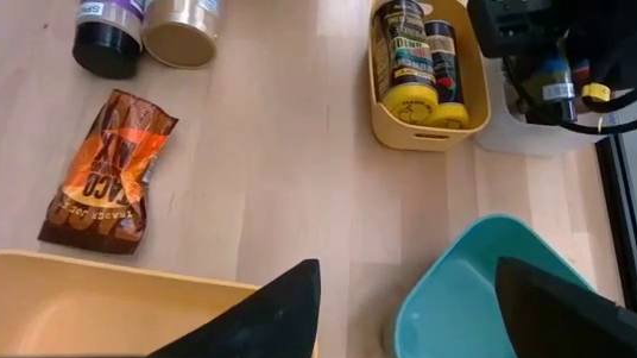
Q: Do we move right or left to line up with the orange-brown packet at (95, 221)?
A: left
Q: On the wrist camera, does the arm need to shift up or down to be pointed dead at the teal tray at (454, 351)?
A: down
Q: gripper pushed 11 cm where it points... still short of the teal tray?
A: yes
Q: Right or left: which way to slide the gripper toward the teal tray?
A: right
